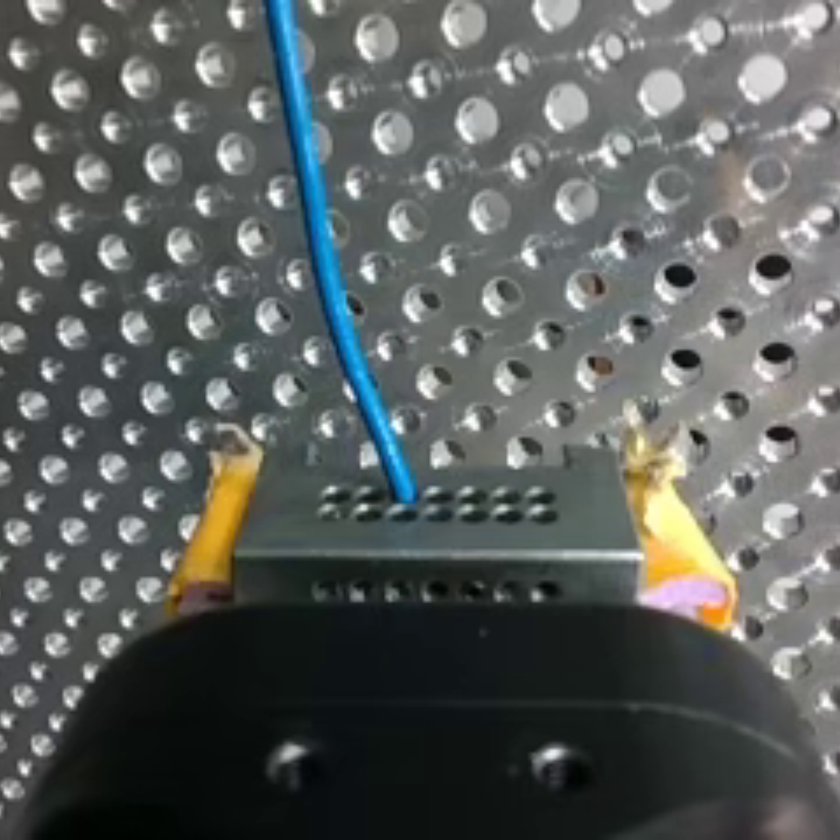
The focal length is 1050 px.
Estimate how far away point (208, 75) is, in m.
0.248
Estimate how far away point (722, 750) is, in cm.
7.5
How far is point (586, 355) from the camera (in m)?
0.246
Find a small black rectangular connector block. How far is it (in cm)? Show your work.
Pixel: (512, 533)
Edge pixels: (246, 525), (631, 525)
Apparent size = 631 - 246 = 385 px
True size ≈ 4.0 cm
Distance = focal length × true size / apparent size = 1050 × 4.0 / 385 = 10.9 cm
